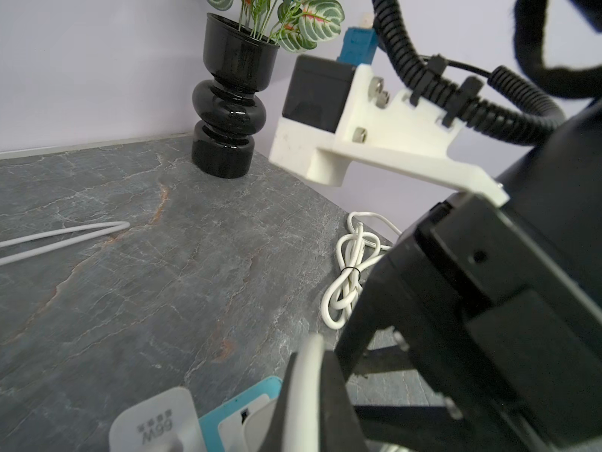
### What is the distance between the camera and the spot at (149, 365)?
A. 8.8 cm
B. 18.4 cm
B.

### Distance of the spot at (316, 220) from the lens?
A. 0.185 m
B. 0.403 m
B.

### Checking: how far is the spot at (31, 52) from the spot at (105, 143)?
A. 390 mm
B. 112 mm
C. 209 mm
B.

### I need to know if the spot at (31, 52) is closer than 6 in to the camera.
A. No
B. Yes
A.

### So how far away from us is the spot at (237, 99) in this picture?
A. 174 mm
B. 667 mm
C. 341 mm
C.

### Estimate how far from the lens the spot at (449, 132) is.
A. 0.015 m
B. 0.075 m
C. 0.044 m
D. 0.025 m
B.

